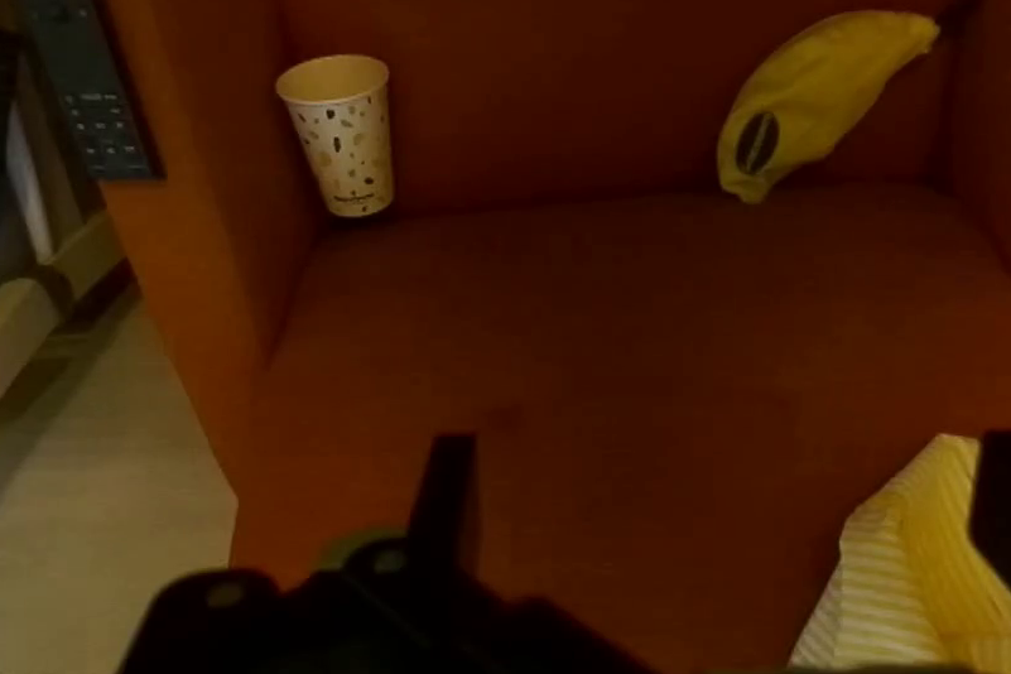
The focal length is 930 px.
Operator: I'm about to grab the cup at pixel 350,150. How wide is it?
Robot: 7 cm.
Operator: Can you tell how far the cup at pixel 350,150 is from the camera?
Robot: 74 cm.
Operator: Estimate how far from the lens the dark remote at pixel 73,43 is.
Robot: 55 cm.
Operator: Need to know how long the cup at pixel 350,150 is before moving on.
Robot: 13 cm.
